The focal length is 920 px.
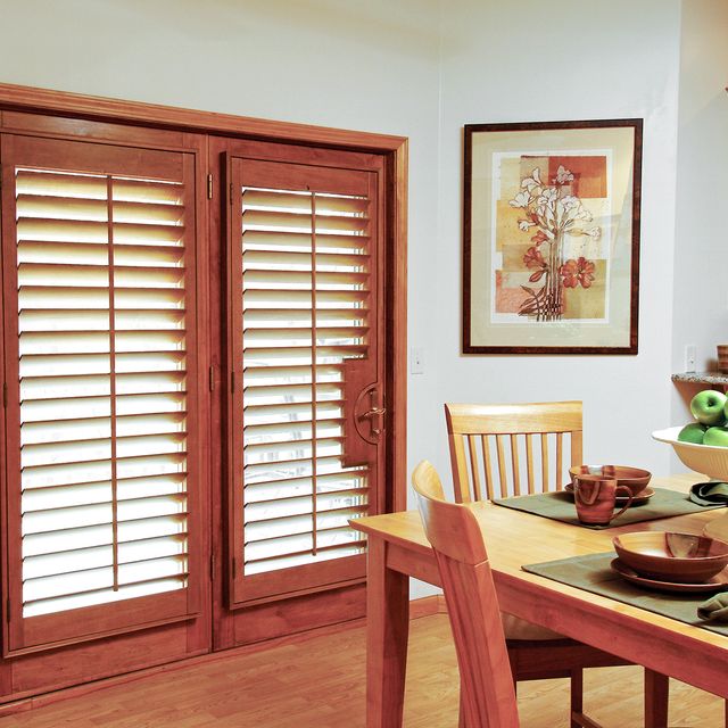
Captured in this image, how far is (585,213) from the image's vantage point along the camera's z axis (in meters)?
3.84

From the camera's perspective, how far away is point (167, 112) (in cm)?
323

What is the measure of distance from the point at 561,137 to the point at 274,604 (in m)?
2.25

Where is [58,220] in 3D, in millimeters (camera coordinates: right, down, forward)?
(-1022, -481, 3068)

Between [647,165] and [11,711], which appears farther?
[647,165]

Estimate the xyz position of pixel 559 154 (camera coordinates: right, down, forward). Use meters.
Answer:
(0.82, -0.88, 3.84)

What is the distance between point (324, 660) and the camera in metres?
3.46

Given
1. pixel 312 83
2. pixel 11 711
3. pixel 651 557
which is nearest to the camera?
pixel 651 557

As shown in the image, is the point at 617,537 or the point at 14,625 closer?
the point at 617,537

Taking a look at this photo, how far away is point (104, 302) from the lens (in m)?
3.17

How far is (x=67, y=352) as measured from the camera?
3.11 metres

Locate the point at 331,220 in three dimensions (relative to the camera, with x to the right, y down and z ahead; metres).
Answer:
(-0.13, -0.57, 3.66)

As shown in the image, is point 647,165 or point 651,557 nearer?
point 651,557

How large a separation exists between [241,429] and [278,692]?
955 mm

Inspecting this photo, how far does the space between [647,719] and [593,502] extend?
0.82m

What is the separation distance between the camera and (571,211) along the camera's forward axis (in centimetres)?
385

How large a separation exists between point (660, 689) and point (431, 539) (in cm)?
134

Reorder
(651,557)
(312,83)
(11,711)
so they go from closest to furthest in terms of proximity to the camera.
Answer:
(651,557) < (11,711) < (312,83)

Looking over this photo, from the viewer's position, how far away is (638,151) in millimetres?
3816

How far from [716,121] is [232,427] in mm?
2494

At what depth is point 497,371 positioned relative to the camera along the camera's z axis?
396 centimetres

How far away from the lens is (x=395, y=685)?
7.14 ft

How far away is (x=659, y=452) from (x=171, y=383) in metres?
2.09
